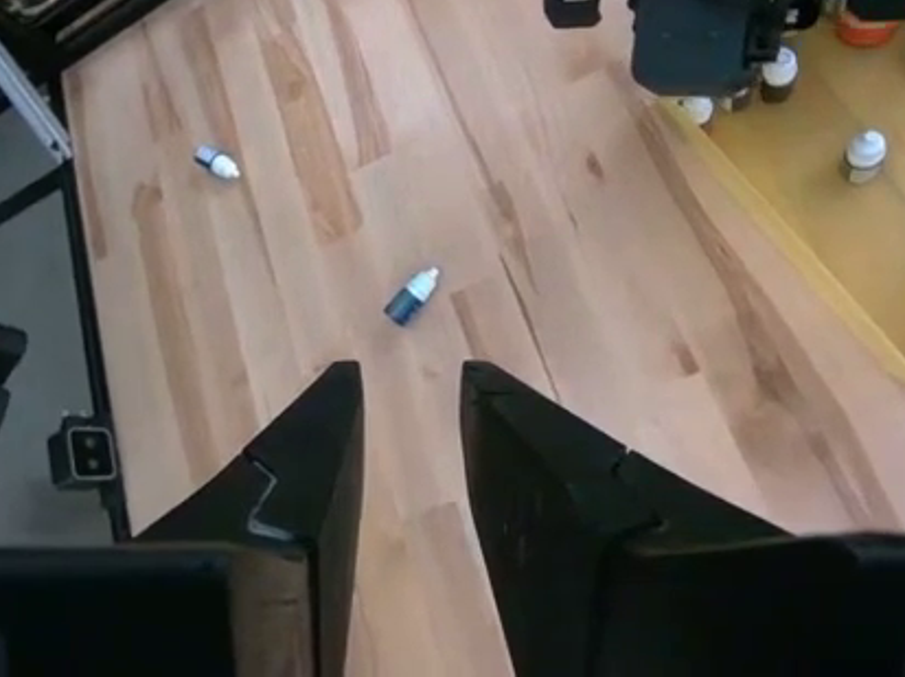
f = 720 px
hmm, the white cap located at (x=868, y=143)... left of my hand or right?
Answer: Right
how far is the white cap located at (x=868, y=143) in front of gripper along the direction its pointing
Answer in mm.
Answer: 296 mm
